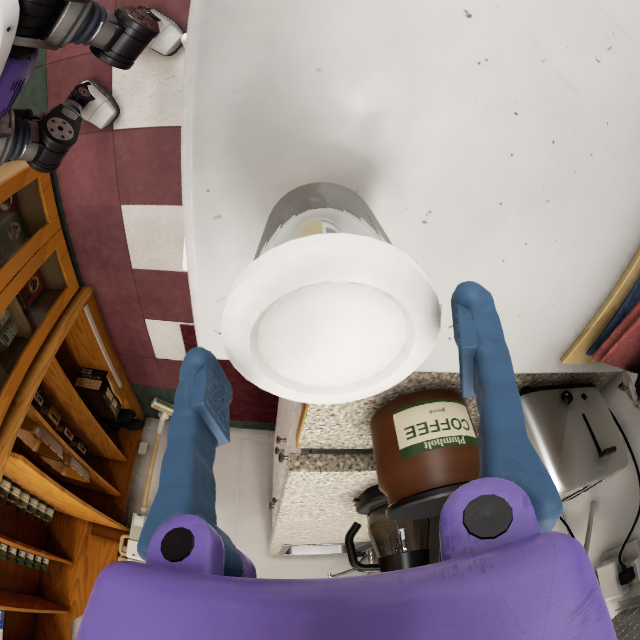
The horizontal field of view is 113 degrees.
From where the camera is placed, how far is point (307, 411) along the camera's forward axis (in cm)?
44.6

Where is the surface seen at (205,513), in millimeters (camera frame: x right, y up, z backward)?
(-32, -54, -75)

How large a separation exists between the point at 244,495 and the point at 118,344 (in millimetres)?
1229

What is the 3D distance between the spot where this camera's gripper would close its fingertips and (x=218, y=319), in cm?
14.5

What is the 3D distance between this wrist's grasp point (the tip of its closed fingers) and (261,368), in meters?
0.032

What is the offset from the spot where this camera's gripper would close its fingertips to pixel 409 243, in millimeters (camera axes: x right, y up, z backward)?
(56, 62, -76)

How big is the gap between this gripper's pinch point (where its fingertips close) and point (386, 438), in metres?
0.312

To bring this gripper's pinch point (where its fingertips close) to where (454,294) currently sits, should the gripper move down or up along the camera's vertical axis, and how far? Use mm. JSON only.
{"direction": "up", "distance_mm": 19}

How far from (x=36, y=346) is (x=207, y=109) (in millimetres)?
1346

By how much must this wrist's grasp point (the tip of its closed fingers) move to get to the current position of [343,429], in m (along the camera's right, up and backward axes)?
(0.032, -0.163, -0.354)

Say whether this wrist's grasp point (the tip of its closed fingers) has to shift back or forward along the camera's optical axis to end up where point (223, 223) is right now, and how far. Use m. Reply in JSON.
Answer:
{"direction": "forward", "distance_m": 0.059}

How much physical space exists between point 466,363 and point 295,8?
18.0 cm

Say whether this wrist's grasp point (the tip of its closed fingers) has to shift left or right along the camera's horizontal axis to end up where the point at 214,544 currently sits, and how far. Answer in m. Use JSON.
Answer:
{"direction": "left", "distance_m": 0.028}

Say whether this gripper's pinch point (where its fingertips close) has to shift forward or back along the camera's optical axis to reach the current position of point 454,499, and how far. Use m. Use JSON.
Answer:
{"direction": "back", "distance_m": 0.085}

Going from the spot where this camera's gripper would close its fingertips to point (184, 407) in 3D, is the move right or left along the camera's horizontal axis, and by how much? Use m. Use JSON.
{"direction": "left", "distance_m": 0.054}

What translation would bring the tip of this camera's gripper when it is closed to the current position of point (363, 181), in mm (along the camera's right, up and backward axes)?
(21, 93, -45)

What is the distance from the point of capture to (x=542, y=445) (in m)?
0.372

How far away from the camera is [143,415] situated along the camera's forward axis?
206.1 cm

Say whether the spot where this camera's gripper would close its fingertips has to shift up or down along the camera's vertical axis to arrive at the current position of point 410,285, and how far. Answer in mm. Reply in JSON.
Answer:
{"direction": "up", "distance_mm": 22}

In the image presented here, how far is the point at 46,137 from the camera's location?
1.611ft
